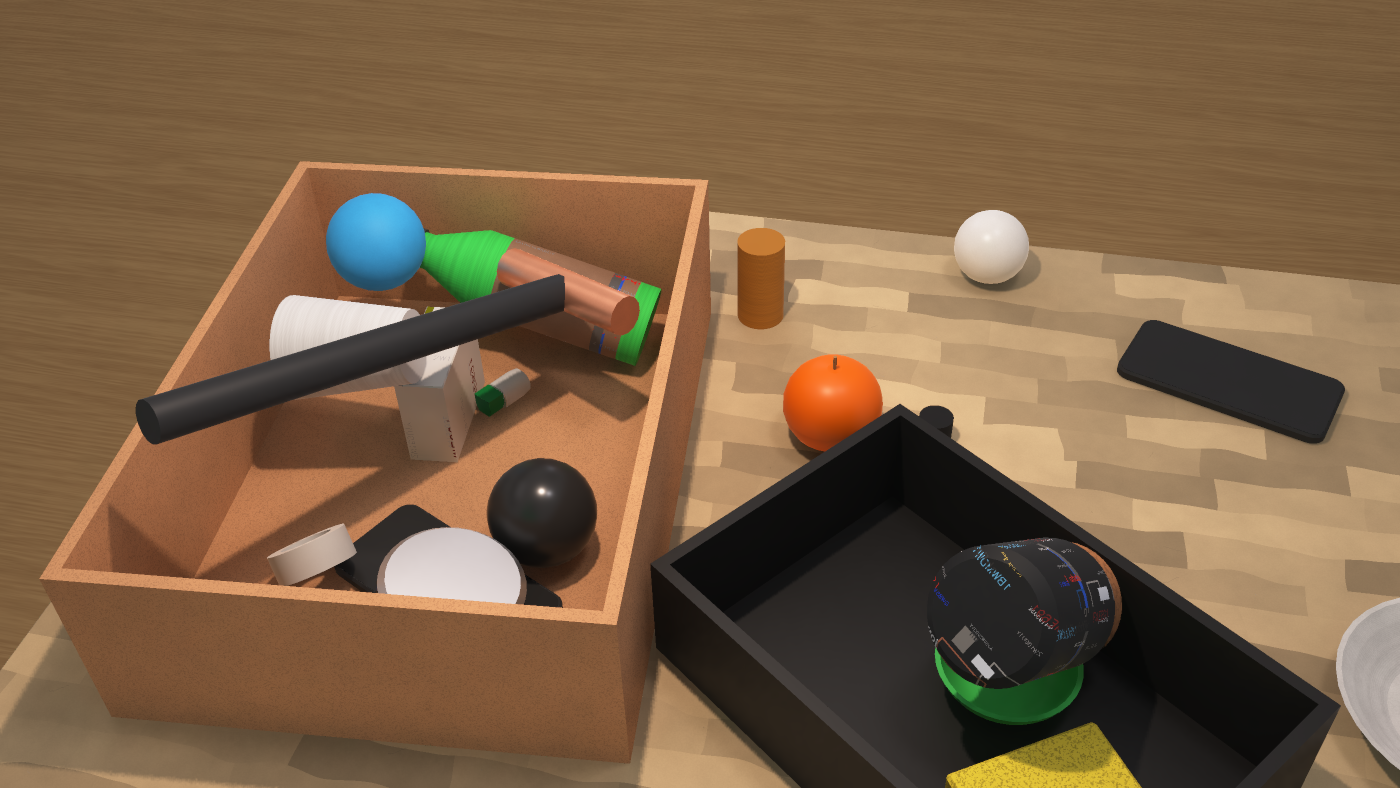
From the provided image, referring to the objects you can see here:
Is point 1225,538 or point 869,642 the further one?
point 1225,538

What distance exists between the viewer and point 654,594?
30.39 inches

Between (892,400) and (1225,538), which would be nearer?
(1225,538)

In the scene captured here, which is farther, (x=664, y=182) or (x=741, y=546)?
(x=664, y=182)

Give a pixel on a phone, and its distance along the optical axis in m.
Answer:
(1232, 380), 0.961 m

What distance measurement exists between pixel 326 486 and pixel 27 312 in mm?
1623

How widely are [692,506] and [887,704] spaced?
19.4 cm

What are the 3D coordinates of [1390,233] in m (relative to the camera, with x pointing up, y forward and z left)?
(0.277, 2.349, -1.190)

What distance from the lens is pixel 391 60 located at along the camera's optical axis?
2895mm

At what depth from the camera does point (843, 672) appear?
30.97 inches

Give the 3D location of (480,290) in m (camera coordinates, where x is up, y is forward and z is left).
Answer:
(0.073, 0.957, 0.154)

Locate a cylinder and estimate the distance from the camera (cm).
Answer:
[761,278], 99.6 cm

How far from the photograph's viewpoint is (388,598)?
0.684 metres

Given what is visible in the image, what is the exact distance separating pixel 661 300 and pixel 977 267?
241 mm

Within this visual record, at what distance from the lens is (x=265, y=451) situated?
0.936 m

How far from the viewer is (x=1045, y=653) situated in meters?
0.672

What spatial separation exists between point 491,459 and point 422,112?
1948 mm

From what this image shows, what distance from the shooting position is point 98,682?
75.6cm

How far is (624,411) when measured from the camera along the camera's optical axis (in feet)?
3.144
